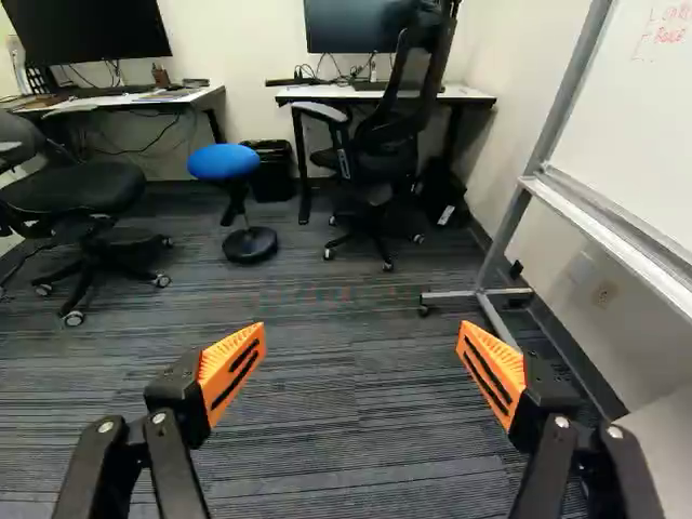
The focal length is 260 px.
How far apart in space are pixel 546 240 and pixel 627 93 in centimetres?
72.0

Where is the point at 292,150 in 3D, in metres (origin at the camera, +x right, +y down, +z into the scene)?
(-0.499, -0.955, 2.044)

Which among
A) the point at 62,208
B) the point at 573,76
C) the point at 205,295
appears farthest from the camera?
the point at 205,295

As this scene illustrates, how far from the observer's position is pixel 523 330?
1.181 m

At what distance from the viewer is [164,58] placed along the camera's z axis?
5.260 ft

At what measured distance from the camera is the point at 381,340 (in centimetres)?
114.0

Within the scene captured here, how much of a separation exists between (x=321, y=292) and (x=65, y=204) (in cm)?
107.1

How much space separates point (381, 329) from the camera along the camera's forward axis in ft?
3.881

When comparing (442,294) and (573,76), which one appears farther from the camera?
(442,294)

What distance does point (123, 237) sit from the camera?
1647 millimetres

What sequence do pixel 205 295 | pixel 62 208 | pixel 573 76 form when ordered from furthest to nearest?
1. pixel 205 295
2. pixel 62 208
3. pixel 573 76

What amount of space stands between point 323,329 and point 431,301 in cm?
53.3

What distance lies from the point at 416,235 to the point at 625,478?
1654 millimetres

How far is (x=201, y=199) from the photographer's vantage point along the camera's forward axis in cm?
207.2

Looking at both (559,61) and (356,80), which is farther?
(356,80)

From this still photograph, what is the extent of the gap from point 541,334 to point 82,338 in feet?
6.716

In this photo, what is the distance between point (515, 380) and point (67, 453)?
4.362ft

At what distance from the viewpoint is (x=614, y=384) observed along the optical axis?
0.874 meters

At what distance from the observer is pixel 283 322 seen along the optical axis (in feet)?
3.948

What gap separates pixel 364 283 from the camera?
1.399m

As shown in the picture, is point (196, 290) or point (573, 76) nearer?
point (573, 76)

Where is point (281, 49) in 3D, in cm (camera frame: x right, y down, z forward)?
(-46.5, -140.0, 161.1)

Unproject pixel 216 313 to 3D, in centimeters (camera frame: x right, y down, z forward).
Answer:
(-66.5, 20.0, 123.6)
